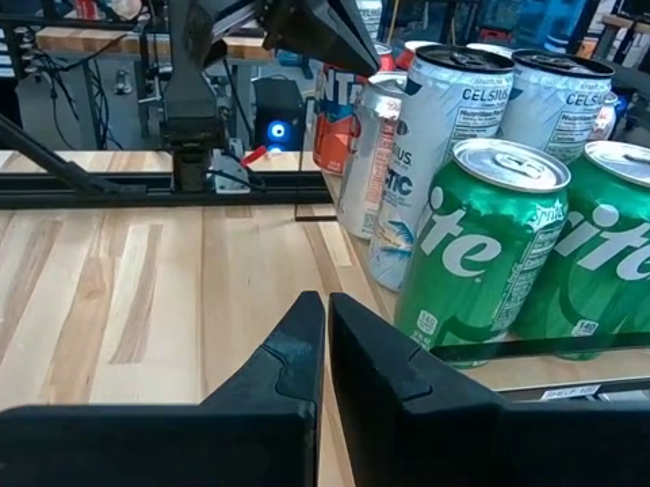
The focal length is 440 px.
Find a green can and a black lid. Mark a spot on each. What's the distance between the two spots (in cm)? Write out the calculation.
Green can: at (494, 210), depth ≈ 19.4 cm
Black lid: at (564, 65), depth ≈ 23.9 cm
Difference across the image ≈ 10.3 cm
Depth difference = 23.9 − 19.4 = 4.5 cm
Straight-line distance = √(difference across the image² + depth difference²) = √(10.3² + 4.5²) = 11.2 cm
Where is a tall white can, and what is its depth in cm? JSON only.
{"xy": [459, 76], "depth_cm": 22.1}
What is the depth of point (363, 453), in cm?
7.6
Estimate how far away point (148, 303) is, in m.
0.485
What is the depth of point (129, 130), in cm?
225.2
